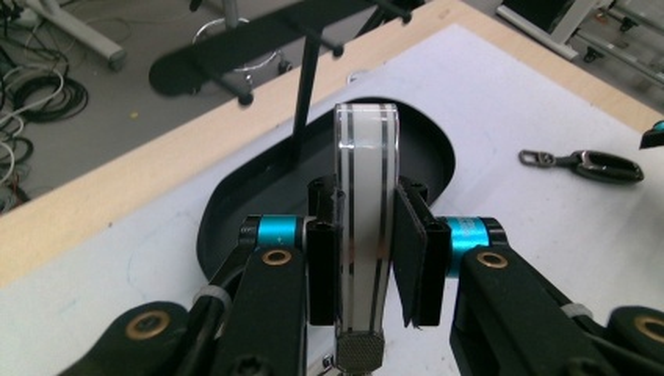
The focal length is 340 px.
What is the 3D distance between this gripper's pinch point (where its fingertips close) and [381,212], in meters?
0.02

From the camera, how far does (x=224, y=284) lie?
7.0cm

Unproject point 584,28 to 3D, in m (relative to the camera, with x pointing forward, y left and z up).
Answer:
(1.964, -1.486, 0.923)

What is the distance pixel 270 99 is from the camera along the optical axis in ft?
1.49

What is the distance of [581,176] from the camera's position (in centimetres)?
42.3

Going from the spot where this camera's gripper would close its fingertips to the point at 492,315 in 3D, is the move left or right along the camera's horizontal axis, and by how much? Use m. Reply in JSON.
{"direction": "right", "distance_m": 0.016}

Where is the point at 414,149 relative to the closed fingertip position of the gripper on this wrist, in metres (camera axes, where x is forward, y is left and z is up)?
(0.296, -0.090, 0.052)

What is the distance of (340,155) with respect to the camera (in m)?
0.09

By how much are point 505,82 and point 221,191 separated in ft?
1.47

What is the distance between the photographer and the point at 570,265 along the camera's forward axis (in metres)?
0.35

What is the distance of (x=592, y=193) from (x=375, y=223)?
1.448 feet

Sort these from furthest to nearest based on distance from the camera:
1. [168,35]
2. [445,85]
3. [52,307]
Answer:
[168,35]
[445,85]
[52,307]

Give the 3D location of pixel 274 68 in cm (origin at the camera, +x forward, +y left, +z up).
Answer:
(136.8, 22.5, 48.0)

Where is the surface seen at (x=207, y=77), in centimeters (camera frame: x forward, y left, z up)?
(17.7, 6.5, 5.7)

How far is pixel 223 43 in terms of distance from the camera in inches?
7.04

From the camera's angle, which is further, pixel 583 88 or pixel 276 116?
pixel 583 88

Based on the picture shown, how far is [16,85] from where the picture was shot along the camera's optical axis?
1.16 meters

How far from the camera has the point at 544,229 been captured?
0.37 m

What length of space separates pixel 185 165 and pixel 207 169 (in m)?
0.04

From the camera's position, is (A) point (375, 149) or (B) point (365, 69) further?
(B) point (365, 69)

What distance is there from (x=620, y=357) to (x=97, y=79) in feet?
5.12

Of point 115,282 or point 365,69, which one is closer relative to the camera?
point 115,282

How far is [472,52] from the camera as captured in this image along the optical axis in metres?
0.55

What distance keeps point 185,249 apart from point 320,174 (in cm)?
15.3

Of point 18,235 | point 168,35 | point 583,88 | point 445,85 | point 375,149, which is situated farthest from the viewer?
point 168,35

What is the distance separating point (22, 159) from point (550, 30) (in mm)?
2403

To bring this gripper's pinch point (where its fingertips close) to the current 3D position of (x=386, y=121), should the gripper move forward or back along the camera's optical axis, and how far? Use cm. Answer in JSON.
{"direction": "back", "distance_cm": 2.1}
